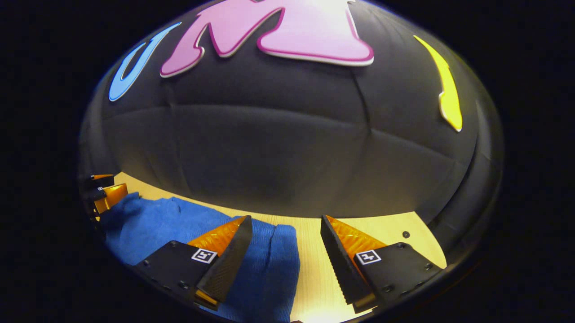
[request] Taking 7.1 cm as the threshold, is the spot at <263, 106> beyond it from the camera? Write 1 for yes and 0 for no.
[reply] 1
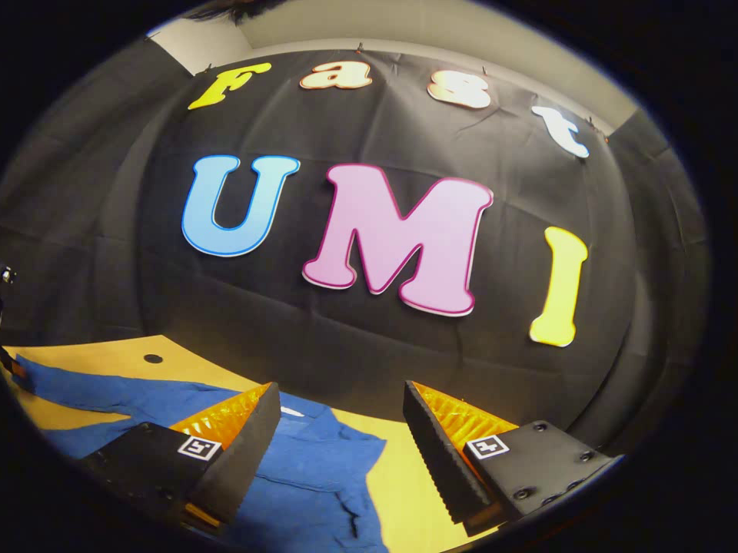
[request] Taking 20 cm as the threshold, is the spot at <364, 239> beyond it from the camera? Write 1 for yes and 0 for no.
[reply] 1
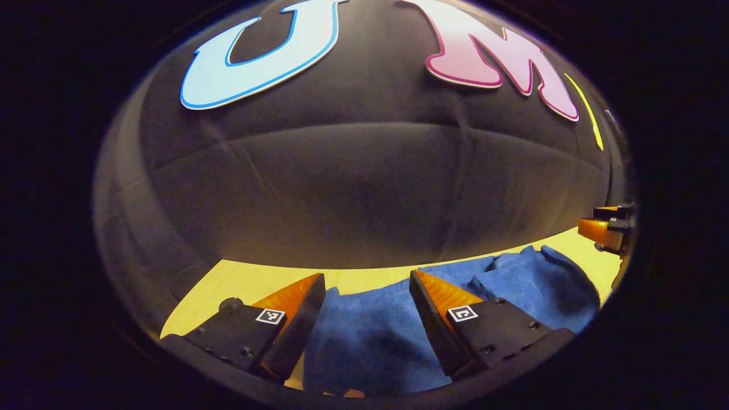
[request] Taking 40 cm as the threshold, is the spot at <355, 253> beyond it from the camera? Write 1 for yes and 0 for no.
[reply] 0
